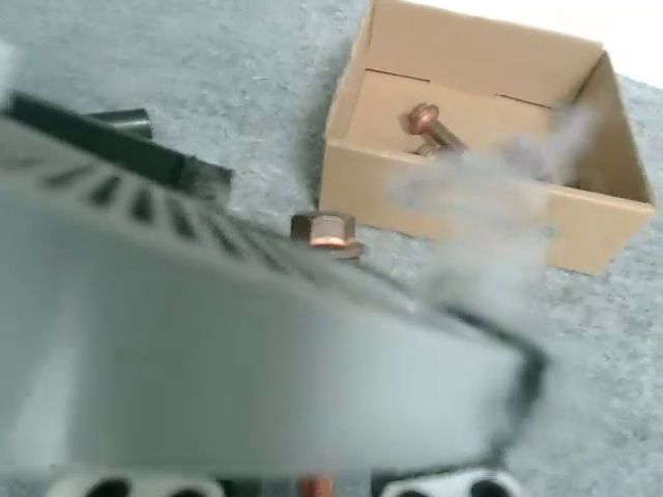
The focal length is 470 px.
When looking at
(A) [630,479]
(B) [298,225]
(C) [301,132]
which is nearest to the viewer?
(B) [298,225]

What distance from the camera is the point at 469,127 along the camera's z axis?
30.9 cm

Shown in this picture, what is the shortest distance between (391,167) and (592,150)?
0.476ft

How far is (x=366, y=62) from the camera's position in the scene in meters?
0.33

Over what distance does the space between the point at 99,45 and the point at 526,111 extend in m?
0.30

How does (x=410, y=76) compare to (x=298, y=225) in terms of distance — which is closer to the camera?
(x=298, y=225)

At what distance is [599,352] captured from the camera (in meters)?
0.21

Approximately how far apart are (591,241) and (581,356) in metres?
0.06

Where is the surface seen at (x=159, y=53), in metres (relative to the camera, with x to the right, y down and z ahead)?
(-0.126, -0.134, 0.321)

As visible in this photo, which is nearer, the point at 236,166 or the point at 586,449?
the point at 586,449

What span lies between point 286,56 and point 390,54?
75 millimetres

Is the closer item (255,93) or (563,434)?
(563,434)

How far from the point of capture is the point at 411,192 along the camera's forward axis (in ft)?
0.72

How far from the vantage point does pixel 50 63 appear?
0.981ft

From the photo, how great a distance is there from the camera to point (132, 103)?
28.5 centimetres

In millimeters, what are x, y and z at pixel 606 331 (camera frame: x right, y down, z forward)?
(124, 39, 222)

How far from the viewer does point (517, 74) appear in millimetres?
316

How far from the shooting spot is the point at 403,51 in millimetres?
318

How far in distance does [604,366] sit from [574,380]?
0.060ft

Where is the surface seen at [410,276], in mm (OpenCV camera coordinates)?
(33, 14, 228)

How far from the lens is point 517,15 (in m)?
0.39

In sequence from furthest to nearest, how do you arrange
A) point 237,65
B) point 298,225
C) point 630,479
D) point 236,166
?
1. point 237,65
2. point 236,166
3. point 630,479
4. point 298,225

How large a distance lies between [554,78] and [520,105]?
0.03 metres
